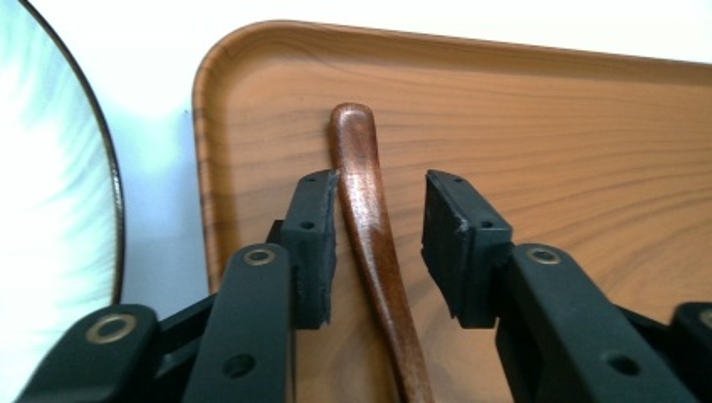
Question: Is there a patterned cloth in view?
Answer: no

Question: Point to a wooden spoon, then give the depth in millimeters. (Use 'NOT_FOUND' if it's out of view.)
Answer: (370, 227), 109 millimetres

